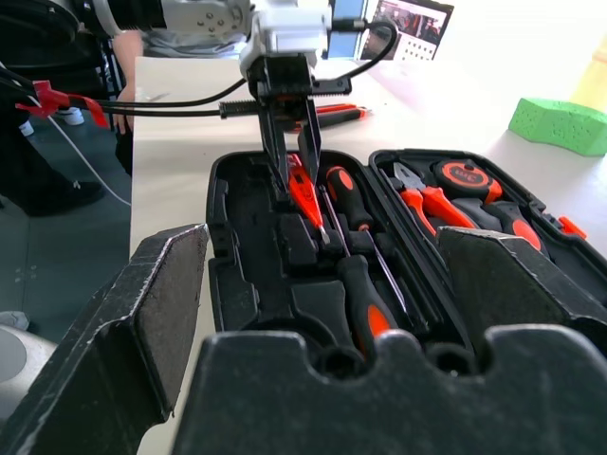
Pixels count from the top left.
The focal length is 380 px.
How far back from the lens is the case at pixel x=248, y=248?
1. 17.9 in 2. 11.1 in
2

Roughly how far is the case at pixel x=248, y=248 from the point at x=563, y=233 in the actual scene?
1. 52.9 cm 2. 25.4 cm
2

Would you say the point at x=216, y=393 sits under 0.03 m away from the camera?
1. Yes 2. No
2

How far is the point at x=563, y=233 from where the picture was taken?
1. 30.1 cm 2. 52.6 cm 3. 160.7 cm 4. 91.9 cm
1

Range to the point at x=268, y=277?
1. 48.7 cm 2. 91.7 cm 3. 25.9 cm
3

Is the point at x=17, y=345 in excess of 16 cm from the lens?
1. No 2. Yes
2

